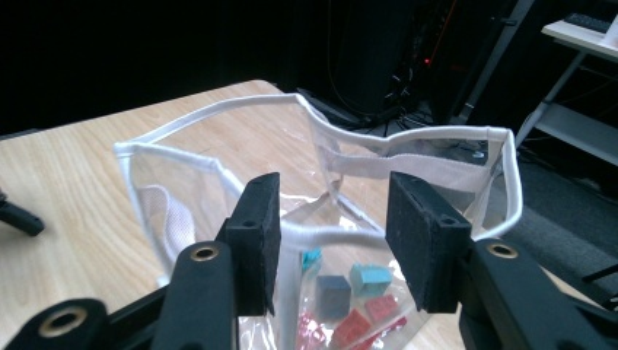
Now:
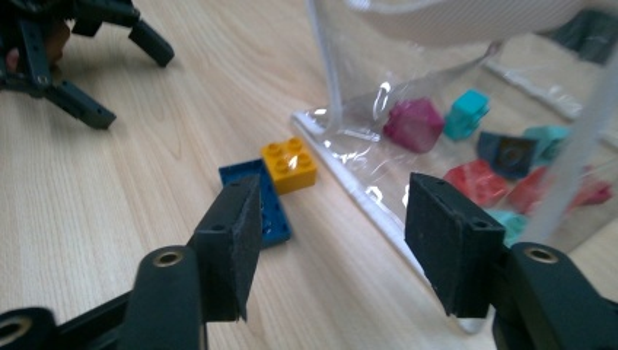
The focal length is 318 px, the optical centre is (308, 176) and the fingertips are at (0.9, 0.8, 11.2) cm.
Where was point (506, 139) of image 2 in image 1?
[329, 289]
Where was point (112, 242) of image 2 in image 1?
out of view
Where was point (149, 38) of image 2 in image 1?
[17, 218]
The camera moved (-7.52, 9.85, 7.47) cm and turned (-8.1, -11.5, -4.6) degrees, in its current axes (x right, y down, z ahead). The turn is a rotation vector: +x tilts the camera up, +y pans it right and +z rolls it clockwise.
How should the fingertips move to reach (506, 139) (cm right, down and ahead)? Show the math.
Match in image 1: (329, 289)
Lens distortion: small
Without the rotation = (329, 289) rotated by (8.1, 11.5, 4.6) degrees = (385, 247)
Shift in x = 385 - 506 = -121 px
Pixels from centre = 385 - 308 = 77 px
Depth = (focal length * move right - pixels from centre * move ahead) / shift = (318 * (-7.52) - 77 * 7.47) / (-121) = (-2391.36 - 575.19) / (-121) = -2966.55 / (-121) = 24.5 cm
Right of the camera: about 15.5 cm
Down from the camera: about -2.9 cm
Offset = (right, down, depth) - fingertips = (15.5, -2.9, 24.5) - (0.9, 0.8, 11.2) = (14.6, -3.7, 13.3) cm
Between the fingers? no
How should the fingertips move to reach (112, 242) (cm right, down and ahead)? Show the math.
Match in image 1: out of view, so can't triangulate
Depth: about 19.3 cm
Right of the camera = (x - centre x) * depth / focal length = (112 - 308) * 19.3 / 318 = -11.9 cm
Down from the camera = (y - centre y) * depth / focal length = (242 - 176) * 19.3 / 318 = 4.0 cm
Offset = (right, down, depth) - fingertips = (-11.9, 4.0, 19.3) - (0.9, 0.8, 11.2) = (-12.8, 3.2, 8.1) cm
Between the fingers? no
